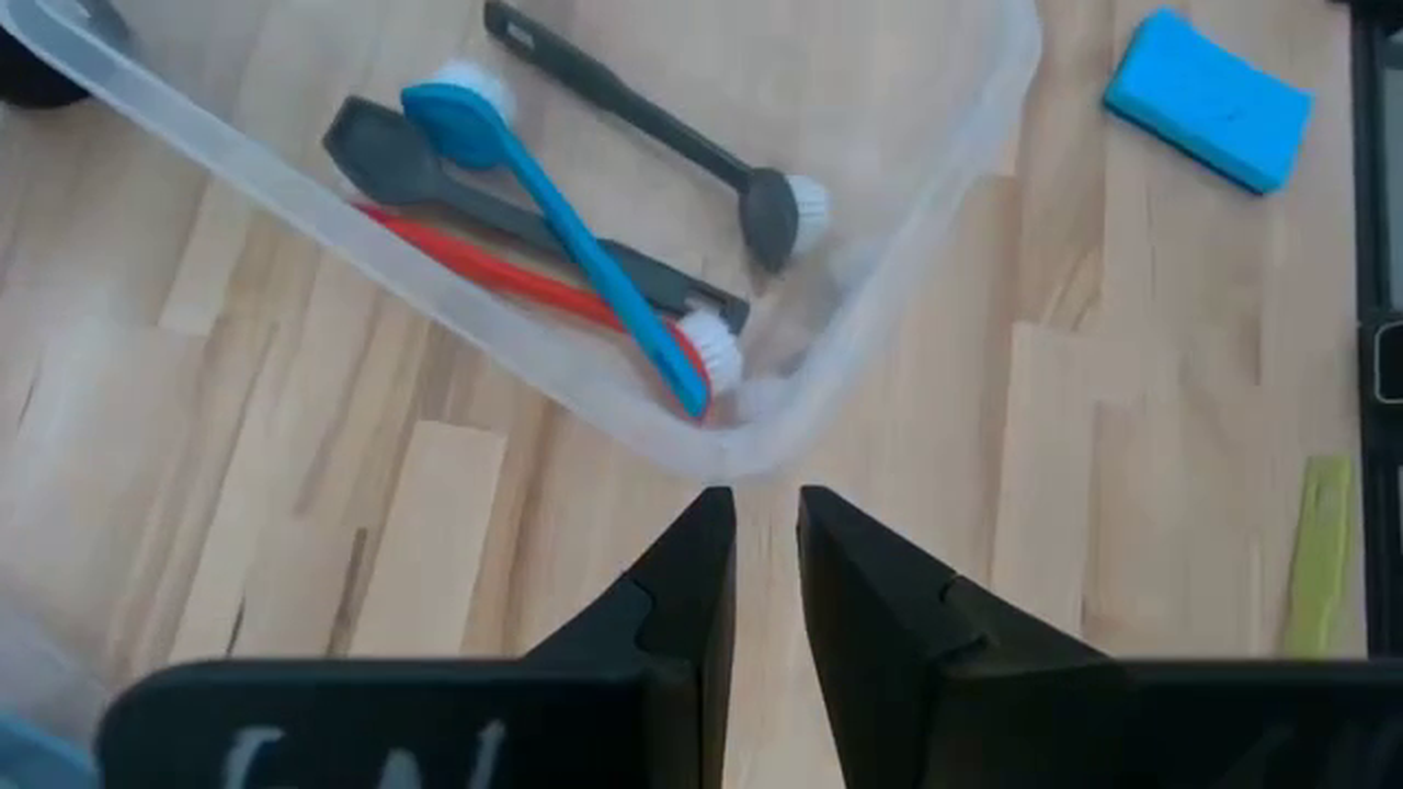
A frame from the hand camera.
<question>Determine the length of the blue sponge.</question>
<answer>10.7 centimeters</answer>
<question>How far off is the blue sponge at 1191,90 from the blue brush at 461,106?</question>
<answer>37.9 centimeters</answer>
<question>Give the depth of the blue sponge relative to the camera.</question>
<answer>38.1 centimeters</answer>
